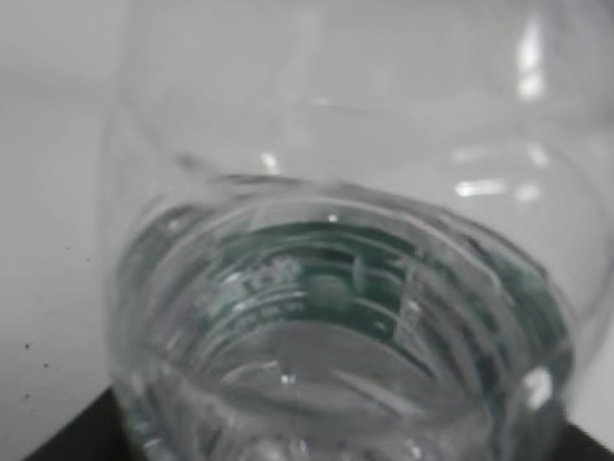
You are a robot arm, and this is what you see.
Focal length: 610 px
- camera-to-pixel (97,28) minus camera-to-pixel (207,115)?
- It's 5.6 centimetres deeper.
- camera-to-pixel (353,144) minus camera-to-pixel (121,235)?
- It's 6.5 centimetres deeper.
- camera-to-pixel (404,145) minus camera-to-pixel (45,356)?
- It's 10.2 centimetres deeper.
